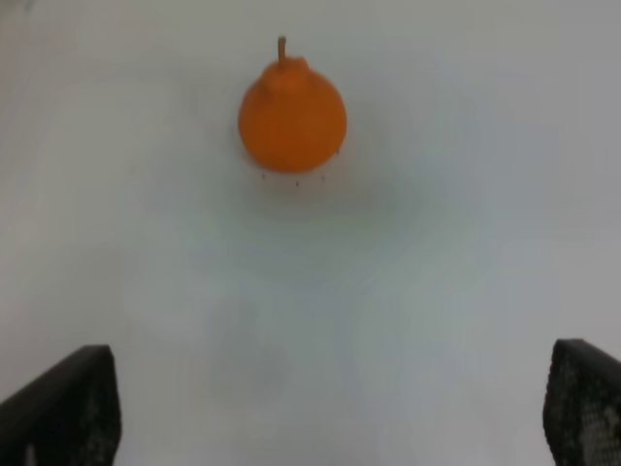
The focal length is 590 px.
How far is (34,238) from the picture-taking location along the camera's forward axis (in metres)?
0.441

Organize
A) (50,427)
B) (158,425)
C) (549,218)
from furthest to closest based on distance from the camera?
(549,218), (158,425), (50,427)

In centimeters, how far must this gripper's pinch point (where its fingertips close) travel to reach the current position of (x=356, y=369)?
27.5

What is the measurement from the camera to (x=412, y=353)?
393 mm

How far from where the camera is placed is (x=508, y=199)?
1.504 ft

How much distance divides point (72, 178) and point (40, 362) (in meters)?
0.152

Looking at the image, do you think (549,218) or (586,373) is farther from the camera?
(549,218)

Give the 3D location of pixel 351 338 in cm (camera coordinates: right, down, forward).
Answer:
(2.6, 7.0, 39.9)

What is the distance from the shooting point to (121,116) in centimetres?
50.7

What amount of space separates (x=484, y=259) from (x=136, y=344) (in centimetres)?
25.1

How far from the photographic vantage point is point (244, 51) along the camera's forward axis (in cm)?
54.9

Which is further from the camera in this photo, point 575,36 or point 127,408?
point 575,36

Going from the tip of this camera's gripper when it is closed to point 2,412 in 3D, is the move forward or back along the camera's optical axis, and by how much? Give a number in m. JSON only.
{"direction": "back", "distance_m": 0.031}

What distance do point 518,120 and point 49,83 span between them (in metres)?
0.408

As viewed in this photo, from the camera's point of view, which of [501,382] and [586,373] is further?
[501,382]

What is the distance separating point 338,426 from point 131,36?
0.405 metres

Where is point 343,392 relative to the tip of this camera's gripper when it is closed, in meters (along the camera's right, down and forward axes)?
(0.018, 0.072, 0.259)

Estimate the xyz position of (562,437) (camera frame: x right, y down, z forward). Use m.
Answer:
(0.049, 0.040, 0.116)

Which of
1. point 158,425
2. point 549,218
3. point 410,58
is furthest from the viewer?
point 410,58

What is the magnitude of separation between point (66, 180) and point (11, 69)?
14.6 cm

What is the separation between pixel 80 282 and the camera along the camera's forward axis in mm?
421

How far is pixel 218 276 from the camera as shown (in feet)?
1.390

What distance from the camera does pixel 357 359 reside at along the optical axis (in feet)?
1.282

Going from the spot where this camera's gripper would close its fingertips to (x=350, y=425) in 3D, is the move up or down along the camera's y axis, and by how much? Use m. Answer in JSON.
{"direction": "down", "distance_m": 0.089}

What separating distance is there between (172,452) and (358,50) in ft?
1.243

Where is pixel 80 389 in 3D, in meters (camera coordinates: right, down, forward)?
(-0.038, 0.026, 0.099)

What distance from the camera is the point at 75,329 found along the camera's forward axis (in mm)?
403
